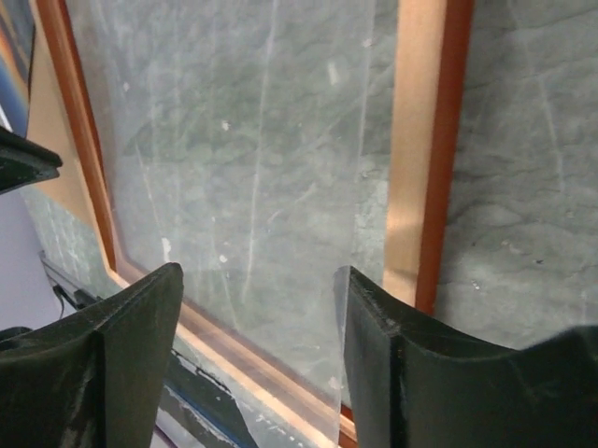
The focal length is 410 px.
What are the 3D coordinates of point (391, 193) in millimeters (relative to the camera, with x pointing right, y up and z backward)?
(32, 11, -143)

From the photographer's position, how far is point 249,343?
0.951ft

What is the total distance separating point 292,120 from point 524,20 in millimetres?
98

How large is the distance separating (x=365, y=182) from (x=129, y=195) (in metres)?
0.248

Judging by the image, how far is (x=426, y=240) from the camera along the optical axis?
146 millimetres

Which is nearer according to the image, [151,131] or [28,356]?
[28,356]

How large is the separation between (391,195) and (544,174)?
4.6 cm

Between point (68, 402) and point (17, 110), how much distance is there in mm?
554

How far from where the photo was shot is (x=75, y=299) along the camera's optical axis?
605mm

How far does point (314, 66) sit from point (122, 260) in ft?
1.046

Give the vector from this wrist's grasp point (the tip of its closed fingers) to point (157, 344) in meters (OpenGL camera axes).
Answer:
(-0.025, -0.016, 0.037)

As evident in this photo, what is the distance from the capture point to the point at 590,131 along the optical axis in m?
0.115

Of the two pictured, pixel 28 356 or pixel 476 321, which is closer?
pixel 28 356

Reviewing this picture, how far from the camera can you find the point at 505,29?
11.9 centimetres

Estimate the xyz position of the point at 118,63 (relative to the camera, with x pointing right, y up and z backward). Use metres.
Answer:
(-0.129, 0.115, -0.279)

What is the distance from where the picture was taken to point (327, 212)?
193mm

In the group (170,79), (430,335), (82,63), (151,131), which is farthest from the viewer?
(82,63)

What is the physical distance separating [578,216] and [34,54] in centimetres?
45.6

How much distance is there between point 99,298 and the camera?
54.4 centimetres

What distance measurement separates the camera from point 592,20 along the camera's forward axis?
0.106m

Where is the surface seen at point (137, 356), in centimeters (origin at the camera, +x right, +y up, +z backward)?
(-3.9, -3.2, -9.5)

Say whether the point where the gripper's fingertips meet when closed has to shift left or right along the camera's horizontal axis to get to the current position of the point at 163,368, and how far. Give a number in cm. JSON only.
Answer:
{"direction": "left", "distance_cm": 2.5}

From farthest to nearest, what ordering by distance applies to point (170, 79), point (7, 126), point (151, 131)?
point (7, 126)
point (151, 131)
point (170, 79)

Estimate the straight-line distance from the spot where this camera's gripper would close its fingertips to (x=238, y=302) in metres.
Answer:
0.140

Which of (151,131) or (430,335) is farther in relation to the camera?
(151,131)

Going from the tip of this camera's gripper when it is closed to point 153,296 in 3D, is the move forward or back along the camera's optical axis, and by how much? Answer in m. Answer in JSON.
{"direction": "back", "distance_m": 0.041}

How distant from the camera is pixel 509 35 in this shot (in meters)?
0.119
